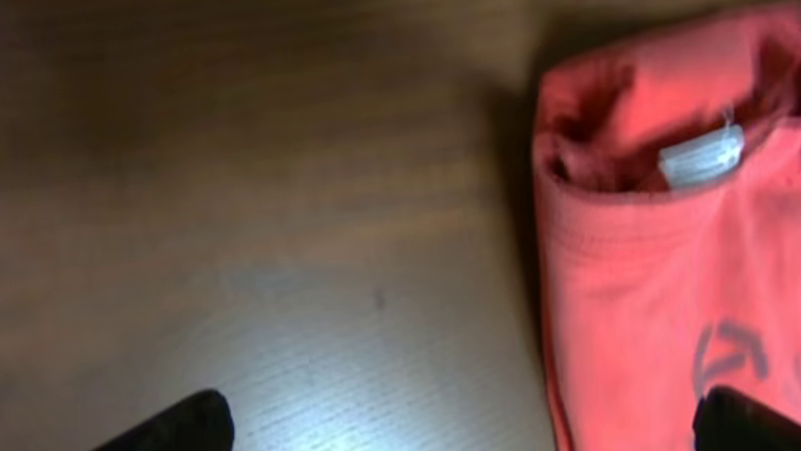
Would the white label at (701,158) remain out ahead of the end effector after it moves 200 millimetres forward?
No.
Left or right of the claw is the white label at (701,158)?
Right.
